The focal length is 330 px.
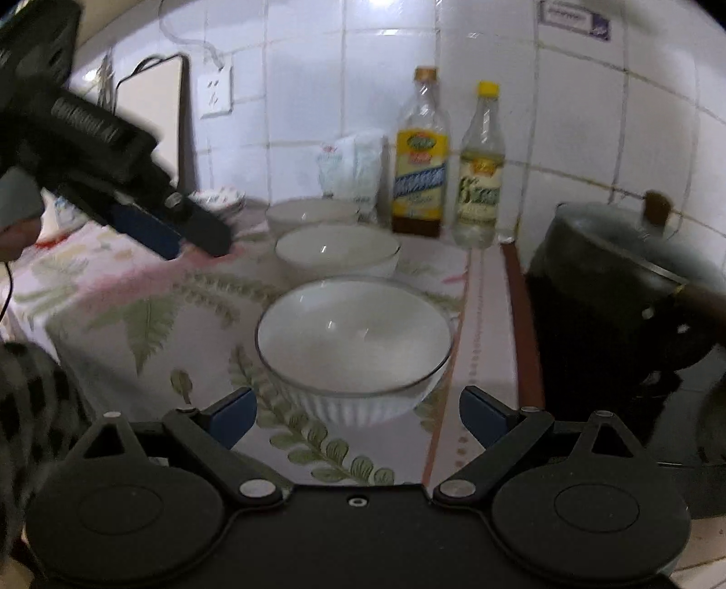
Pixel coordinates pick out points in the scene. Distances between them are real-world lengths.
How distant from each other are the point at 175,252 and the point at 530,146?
49.6 cm

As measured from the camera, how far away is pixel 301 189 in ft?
1.992

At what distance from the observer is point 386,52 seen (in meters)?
0.442

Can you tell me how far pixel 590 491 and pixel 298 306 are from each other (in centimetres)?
21.4

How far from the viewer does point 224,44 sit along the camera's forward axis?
494mm

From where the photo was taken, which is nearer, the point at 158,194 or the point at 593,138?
the point at 158,194

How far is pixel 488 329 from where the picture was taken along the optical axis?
0.308 m

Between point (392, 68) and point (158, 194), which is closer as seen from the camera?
point (158, 194)

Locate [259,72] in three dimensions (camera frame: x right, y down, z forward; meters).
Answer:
(-0.188, -0.415, 0.513)

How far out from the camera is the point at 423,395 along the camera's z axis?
173mm

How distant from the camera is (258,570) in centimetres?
3.5

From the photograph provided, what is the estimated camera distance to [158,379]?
0.778 feet

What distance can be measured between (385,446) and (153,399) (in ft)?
0.587

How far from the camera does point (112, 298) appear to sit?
0.347m

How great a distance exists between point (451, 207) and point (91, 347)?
52.9cm

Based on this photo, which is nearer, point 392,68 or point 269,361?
point 269,361

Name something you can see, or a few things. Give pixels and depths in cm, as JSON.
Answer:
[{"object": "cutting board", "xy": [153, 118], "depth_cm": 58.3}, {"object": "black lidded pot", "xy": [626, 282], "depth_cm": 23.7}]

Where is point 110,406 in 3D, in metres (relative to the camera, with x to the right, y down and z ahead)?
(-0.202, 0.086, 0.205)
